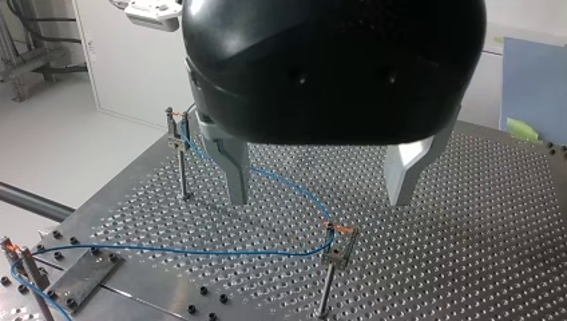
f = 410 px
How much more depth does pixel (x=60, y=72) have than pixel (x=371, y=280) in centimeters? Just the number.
166.8
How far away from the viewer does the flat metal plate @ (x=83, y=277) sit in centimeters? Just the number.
54.7
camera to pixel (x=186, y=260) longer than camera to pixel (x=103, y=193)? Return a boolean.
false
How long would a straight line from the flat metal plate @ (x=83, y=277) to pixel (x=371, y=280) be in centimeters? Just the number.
39.8
